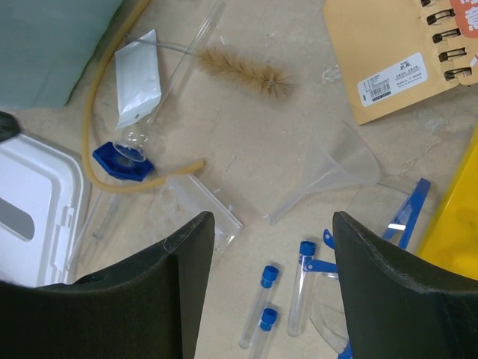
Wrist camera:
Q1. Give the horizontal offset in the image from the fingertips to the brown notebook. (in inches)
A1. 3.8 to the right

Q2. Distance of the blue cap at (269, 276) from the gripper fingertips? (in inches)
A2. 5.8

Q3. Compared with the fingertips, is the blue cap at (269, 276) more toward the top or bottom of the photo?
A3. bottom

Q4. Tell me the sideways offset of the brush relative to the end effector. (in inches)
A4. 1.7 to the left

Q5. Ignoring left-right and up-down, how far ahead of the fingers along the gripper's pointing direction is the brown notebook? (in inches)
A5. 4.9

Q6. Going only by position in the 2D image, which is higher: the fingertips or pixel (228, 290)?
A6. the fingertips

